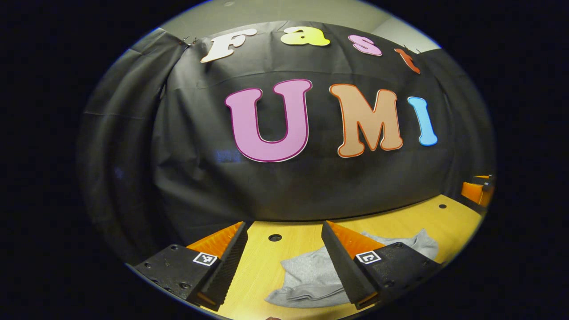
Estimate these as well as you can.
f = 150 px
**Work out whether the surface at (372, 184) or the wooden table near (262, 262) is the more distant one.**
the surface at (372, 184)

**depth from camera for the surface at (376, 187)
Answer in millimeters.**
448 millimeters or so.

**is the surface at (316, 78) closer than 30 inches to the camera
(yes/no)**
yes

